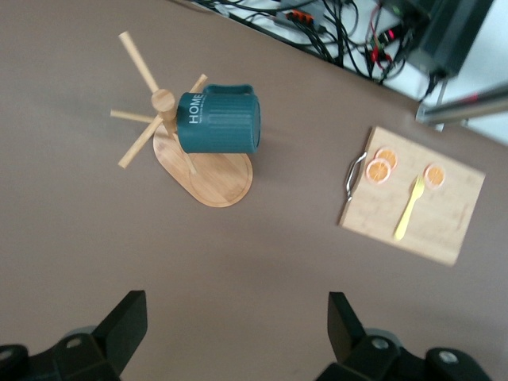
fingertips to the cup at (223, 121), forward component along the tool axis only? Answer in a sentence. In the gripper's forward direction, the gap from the tips to the cup at (223, 121) measures 9.0 inches.
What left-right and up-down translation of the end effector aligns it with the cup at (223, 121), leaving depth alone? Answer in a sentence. The lateral and vertical move bringing the gripper in line with the cup at (223, 121) is 1.2 inches to the left and 5.2 inches up.
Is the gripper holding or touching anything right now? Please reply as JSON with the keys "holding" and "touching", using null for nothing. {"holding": null, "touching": null}
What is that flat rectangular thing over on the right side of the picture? It is a wooden cutting board with a metal handle.
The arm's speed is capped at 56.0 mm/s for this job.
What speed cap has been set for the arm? 56.0 mm/s
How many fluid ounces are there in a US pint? 16 fluid ounces
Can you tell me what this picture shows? A teal mug hangs on a wooden stand beside a cutting board with orange slices and a yellow utensil, with tangled cables at the top and black gripper parts at the bottom.
